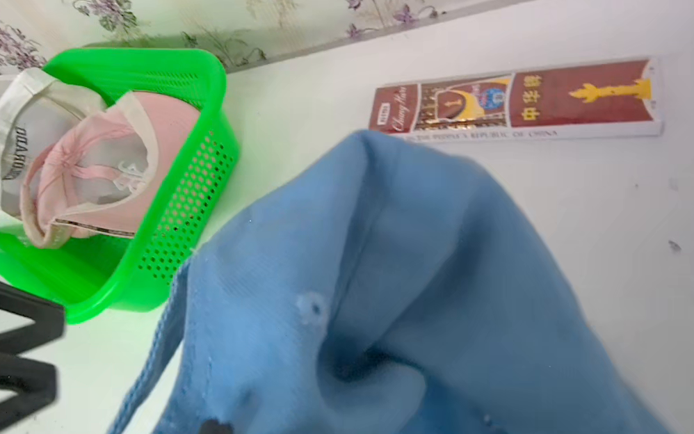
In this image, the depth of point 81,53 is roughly 52.6 centimeters.
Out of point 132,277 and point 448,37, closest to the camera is point 132,277.
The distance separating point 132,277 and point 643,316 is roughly 34.4 centimeters.
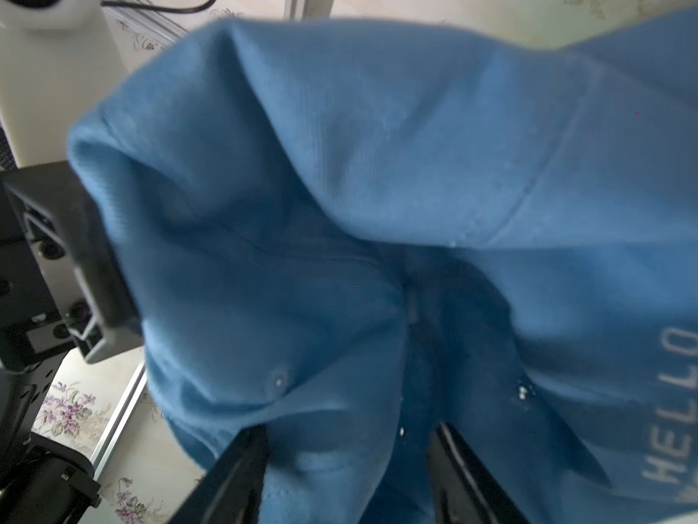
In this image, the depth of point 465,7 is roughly 42.3 centimeters.
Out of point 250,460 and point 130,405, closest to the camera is point 250,460.
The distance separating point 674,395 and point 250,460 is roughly 10.7 centimeters.
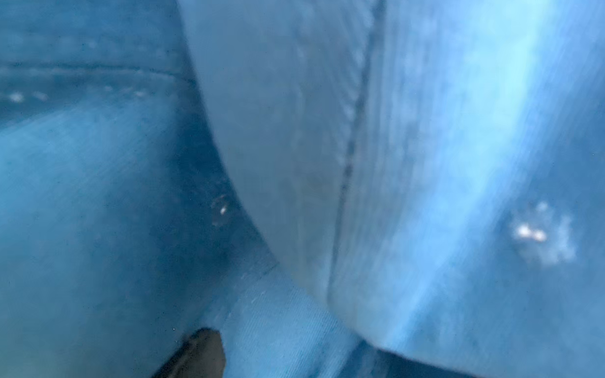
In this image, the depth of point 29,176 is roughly 7.2 centimeters.
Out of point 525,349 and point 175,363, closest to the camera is point 525,349.
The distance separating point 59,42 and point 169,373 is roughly 6.7 centimeters.
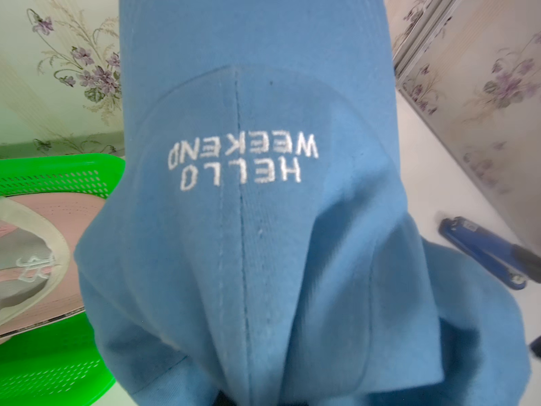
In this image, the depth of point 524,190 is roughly 50.4 centimeters.
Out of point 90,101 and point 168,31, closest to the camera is point 168,31.
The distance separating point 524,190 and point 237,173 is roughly 70.0 centimeters.
